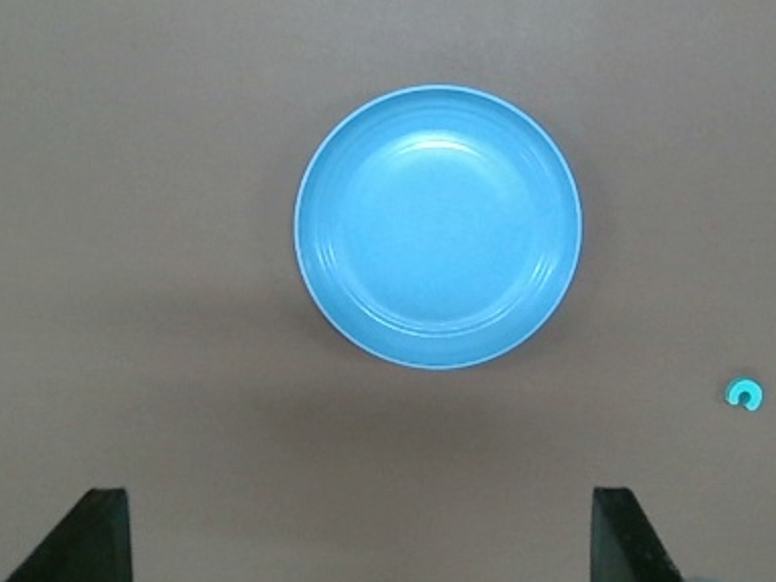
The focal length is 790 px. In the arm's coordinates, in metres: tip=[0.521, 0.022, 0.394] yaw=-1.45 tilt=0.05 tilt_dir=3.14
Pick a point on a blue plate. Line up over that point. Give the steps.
Blue plate: pixel (441, 227)
Spot straight below the gripper: (401, 221)
Gap right in the picture ≈ 0.029 m
Gap up in the picture ≈ -0.005 m
Picture right, in the arm's axes = (cos(yaw), sin(yaw)) = (cos(-1.45), sin(-1.45)) = (0.121, -0.993)
Picture up, in the arm's axes = (-sin(yaw), cos(yaw)) = (0.993, 0.121)
Move = gap right × picture right + gap up × picture up = 0.029 × (0.121, -0.993) + (-0.005) × (0.993, 0.121) = (-0.001, -0.029) m
Goal = tip + move = (0.521, 0.022) + (-0.001, -0.029) = (0.520, -0.007) m
Length of the move = √((-0.001)² + (-0.029)²) = 0.029 m
Lined up already (within 0.02 m)? 0.029 ≥ 0.02, so no
